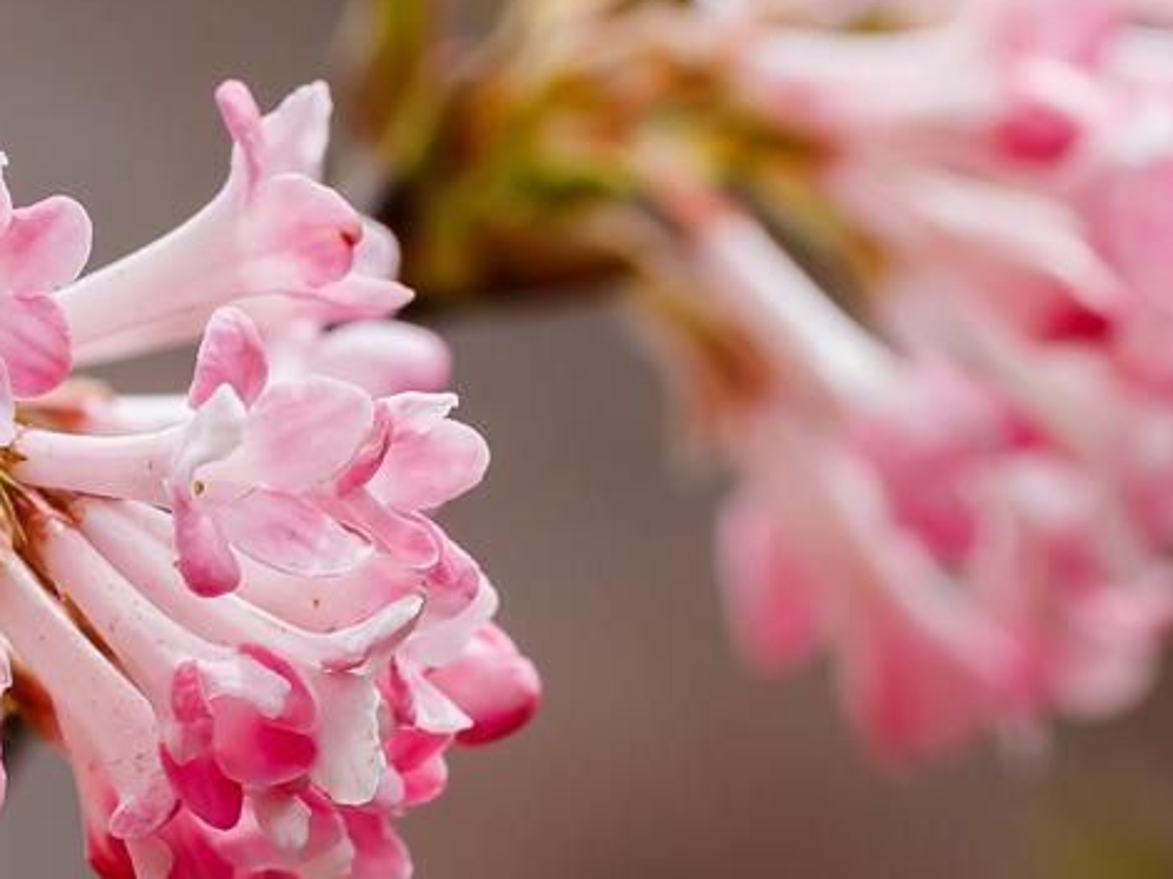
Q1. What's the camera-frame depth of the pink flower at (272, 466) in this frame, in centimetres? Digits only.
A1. 10.9

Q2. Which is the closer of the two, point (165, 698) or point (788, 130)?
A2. point (165, 698)

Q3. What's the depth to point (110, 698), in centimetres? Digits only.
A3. 11.4

